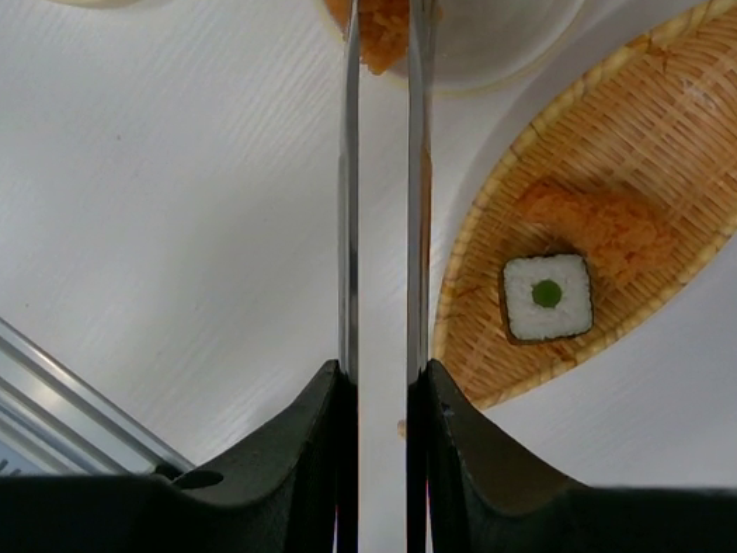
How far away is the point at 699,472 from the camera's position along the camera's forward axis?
32.6 centimetres

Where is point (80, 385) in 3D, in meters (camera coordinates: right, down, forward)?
(-0.192, 0.073, 0.374)

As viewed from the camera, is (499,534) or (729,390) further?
(729,390)

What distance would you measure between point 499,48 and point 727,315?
0.622 ft

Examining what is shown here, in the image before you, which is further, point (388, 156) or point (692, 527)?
point (388, 156)

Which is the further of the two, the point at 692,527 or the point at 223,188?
the point at 223,188

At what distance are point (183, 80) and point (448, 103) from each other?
0.438ft

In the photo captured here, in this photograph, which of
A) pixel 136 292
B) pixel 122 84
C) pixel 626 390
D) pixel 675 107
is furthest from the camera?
pixel 136 292

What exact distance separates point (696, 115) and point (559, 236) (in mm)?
80

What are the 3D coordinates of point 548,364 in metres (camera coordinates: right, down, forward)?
(0.092, 0.045, 0.276)

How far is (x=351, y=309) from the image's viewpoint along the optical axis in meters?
0.314

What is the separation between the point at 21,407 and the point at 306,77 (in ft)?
1.004

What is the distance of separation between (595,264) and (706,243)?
0.169ft

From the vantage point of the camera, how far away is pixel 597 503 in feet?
0.110

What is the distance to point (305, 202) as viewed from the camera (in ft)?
0.978

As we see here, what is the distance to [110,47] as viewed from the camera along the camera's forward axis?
0.282 meters

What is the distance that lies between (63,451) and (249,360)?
17.1cm

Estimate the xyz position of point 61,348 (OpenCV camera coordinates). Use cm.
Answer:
(-20.0, 4.7, 36.5)

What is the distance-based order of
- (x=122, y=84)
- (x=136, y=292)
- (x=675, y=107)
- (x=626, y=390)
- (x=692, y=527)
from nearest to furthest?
(x=692, y=527), (x=675, y=107), (x=122, y=84), (x=626, y=390), (x=136, y=292)

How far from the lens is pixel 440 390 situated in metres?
0.118

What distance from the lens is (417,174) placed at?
277mm

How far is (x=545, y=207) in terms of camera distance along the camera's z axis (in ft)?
0.839

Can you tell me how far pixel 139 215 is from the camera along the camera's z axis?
12.48 inches
